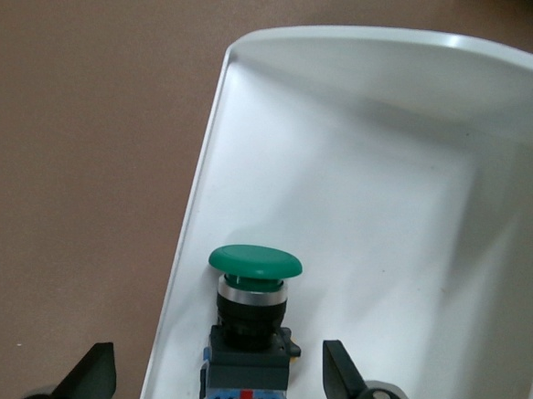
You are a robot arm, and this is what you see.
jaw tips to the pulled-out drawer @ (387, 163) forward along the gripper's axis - 3.6cm
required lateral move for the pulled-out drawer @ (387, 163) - right
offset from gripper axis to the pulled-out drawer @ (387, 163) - 8.9cm right; 8.7cm up
